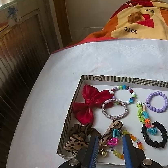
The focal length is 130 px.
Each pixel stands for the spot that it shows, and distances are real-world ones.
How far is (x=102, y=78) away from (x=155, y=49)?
0.232m

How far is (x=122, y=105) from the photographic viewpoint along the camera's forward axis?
1.008 feet

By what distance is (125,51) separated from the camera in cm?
42.1

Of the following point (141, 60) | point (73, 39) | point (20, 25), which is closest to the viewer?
point (141, 60)

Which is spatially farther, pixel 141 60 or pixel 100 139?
pixel 141 60

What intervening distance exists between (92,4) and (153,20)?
14.46 inches

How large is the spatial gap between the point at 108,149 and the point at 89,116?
88 mm

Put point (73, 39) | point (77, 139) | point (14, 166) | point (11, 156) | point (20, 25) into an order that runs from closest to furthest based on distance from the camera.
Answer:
point (77, 139) → point (14, 166) → point (11, 156) → point (20, 25) → point (73, 39)

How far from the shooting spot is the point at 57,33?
0.726 meters

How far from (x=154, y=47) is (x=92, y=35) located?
24.2 centimetres

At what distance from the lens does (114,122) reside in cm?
25.7

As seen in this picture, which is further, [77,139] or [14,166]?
[14,166]

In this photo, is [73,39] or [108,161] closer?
[108,161]

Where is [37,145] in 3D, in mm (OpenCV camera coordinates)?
(-121, 142, 268)

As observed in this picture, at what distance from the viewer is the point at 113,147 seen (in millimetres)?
217

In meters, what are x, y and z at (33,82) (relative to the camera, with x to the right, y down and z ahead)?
(-0.244, -0.014, 0.572)

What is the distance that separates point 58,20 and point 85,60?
16.45 inches

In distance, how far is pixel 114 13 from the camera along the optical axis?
0.618 m

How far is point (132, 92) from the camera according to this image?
1.073 feet

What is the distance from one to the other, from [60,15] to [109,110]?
0.649 meters

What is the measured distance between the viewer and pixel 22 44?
47.9cm

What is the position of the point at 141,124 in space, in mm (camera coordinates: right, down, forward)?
(133, 92, 261)

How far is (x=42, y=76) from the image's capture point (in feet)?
1.469
